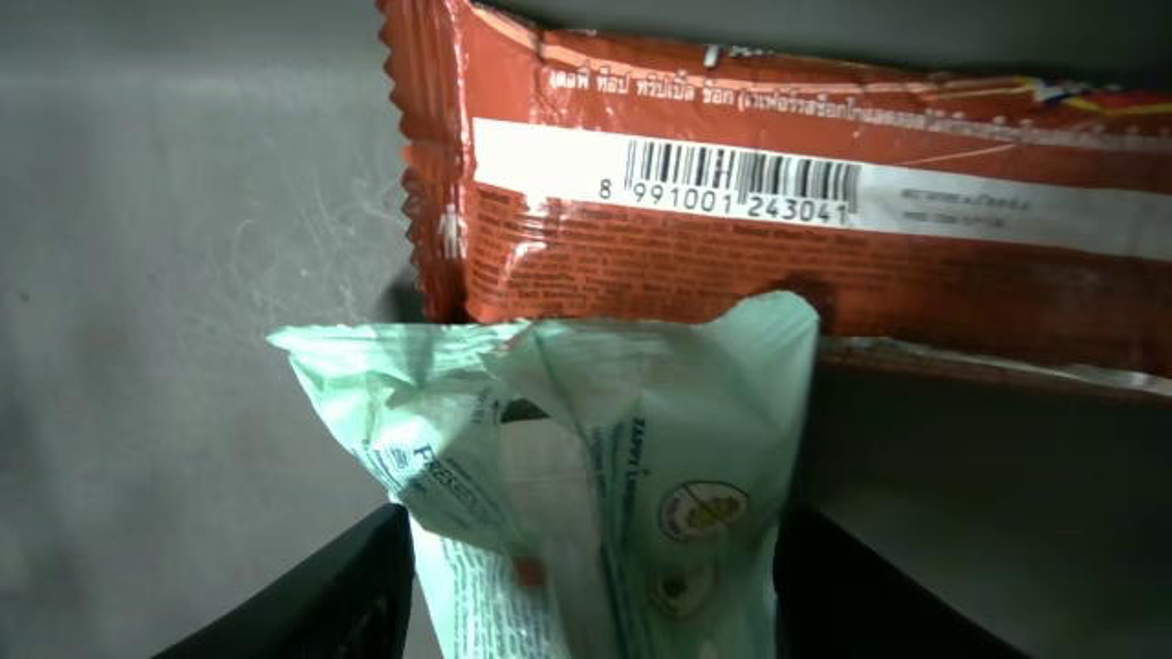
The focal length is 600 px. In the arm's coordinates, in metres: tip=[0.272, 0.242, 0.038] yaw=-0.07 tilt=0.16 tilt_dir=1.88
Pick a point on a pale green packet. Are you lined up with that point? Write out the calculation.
Pale green packet: pixel (629, 487)
Going straight down, the gripper lands at: (584, 541)
Offset right in the picture: about 0.007 m
Offset up in the picture: about 0.019 m
Picture right, in the arm's axes = (cos(yaw), sin(yaw)) = (cos(-0.07), sin(-0.07)) = (0.998, -0.070)
Picture up, in the arm's axes = (-sin(yaw), cos(yaw)) = (0.070, 0.998)
Move = offset right * picture right + offset up * picture up = 0.007 * (0.998, -0.070) + 0.019 * (0.070, 0.998) = (0.008, 0.018) m
New position = tip + move = (0.272, 0.242) + (0.008, 0.018) = (0.280, 0.260) m
Length of the move = sqrt(0.008^2 + 0.018^2) = 0.01970 m
Lined up (within 0.02 m)? 0.01970 < 0.02, so yes
